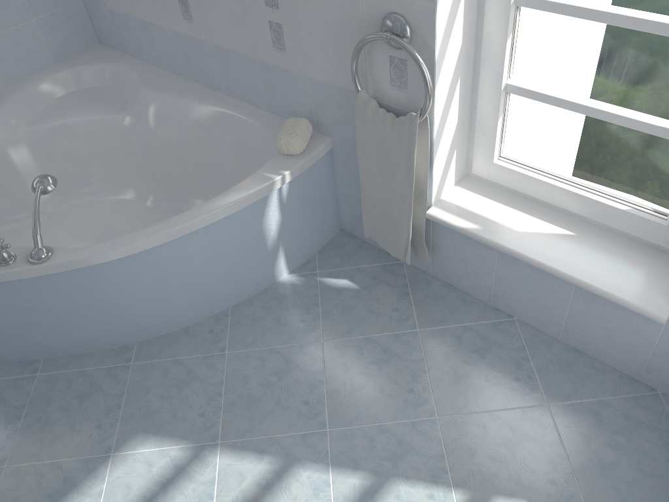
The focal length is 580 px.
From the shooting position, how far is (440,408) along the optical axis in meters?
1.77

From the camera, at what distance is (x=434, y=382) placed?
6.02ft

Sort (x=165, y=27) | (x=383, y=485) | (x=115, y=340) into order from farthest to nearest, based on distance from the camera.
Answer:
1. (x=165, y=27)
2. (x=115, y=340)
3. (x=383, y=485)

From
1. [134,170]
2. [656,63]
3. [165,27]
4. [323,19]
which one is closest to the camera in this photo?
[656,63]

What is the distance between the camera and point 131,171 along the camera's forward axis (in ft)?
8.60

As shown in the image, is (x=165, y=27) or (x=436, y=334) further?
(x=165, y=27)

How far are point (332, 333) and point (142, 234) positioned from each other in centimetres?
71

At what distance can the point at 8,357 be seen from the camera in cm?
205

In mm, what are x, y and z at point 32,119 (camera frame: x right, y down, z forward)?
(-1343, -586, 2580)

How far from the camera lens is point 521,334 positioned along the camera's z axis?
76.1 inches

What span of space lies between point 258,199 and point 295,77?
0.45 metres

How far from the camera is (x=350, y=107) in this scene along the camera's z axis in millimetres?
1917

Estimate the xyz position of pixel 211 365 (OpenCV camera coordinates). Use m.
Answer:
(-0.42, 0.39, 1.97)

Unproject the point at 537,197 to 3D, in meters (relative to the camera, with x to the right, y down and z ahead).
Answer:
(0.65, -0.17, 1.86)

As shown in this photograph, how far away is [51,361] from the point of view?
6.74 ft

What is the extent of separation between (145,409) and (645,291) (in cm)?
155

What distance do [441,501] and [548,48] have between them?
4.12 feet

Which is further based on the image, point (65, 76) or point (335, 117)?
point (65, 76)

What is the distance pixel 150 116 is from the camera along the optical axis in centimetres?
246

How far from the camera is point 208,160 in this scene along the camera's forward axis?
2.45 meters

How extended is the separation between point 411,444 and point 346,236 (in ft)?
3.04

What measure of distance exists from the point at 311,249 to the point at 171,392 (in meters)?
0.75

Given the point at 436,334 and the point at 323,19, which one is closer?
the point at 323,19
